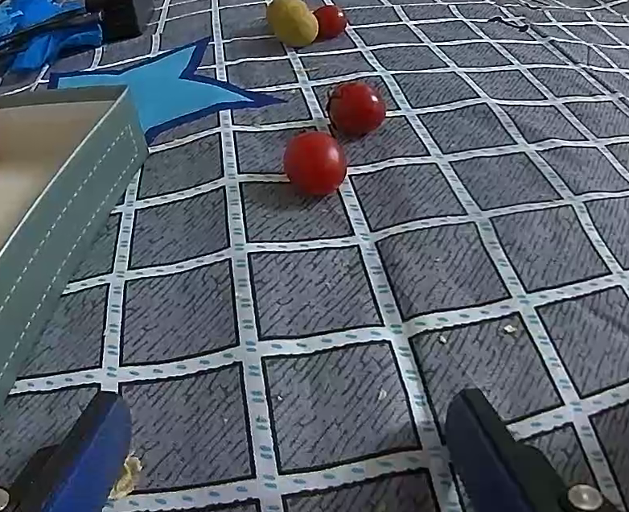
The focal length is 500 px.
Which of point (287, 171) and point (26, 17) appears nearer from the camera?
point (287, 171)

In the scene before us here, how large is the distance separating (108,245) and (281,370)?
85mm

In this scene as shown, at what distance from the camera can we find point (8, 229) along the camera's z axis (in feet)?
0.58

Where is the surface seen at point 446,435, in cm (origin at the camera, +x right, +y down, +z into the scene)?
(3.2, 4.3, 11.0)

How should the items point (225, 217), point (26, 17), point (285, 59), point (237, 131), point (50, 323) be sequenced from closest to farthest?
point (50, 323)
point (225, 217)
point (237, 131)
point (285, 59)
point (26, 17)

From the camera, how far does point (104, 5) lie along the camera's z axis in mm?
299

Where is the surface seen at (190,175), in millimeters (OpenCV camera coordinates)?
(-51, -33, 197)

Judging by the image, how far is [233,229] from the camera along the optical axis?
17.2cm

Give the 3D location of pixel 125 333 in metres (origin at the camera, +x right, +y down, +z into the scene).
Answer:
(-0.058, 0.024, 0.143)

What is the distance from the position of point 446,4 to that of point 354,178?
23.1 cm

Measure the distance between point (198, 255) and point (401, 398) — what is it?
0.08 metres

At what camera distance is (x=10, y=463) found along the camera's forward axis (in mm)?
112

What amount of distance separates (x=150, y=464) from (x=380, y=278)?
0.09m

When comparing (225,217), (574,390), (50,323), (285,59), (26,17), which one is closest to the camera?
(574,390)

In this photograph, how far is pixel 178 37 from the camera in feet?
1.02

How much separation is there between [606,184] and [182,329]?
7.00 inches

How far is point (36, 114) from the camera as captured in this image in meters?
0.20

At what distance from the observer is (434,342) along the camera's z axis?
137mm

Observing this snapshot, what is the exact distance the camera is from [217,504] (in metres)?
0.11

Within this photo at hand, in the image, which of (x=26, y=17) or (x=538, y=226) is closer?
(x=538, y=226)

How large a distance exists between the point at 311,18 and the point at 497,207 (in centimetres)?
17.3

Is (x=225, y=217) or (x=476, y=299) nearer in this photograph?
(x=476, y=299)

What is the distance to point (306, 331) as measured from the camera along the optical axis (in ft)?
0.47
